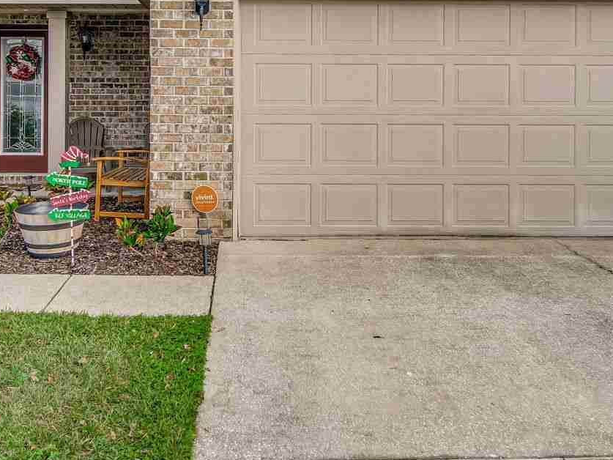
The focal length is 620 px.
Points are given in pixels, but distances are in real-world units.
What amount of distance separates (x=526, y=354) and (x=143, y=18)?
7.31 meters

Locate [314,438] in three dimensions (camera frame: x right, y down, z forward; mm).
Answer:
(22, 875, 2868)

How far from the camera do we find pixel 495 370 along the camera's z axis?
356 cm

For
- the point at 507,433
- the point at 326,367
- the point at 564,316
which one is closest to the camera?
the point at 507,433

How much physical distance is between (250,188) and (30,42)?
5.20 metres

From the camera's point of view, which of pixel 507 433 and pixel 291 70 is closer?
pixel 507 433

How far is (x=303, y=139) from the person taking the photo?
604cm

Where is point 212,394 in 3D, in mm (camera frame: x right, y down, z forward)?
(-476, 784, 3206)

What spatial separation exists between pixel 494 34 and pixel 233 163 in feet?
9.41

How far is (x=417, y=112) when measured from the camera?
20.0 ft

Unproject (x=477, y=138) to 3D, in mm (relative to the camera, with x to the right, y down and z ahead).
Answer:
(1674, -941, 6207)

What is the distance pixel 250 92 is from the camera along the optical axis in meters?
5.89

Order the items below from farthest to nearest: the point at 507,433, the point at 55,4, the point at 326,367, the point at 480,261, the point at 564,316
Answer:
the point at 55,4, the point at 480,261, the point at 564,316, the point at 326,367, the point at 507,433

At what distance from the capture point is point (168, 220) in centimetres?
577

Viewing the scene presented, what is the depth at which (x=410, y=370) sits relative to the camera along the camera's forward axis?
3540mm

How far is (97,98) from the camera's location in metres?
8.94

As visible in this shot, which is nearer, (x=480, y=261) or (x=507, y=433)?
(x=507, y=433)

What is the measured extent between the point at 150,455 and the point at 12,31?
8224 millimetres

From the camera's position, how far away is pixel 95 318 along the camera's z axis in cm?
408

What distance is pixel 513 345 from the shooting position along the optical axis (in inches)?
153

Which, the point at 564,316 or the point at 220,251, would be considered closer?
the point at 564,316

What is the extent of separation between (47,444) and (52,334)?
1246 mm

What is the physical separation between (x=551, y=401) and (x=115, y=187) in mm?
5114
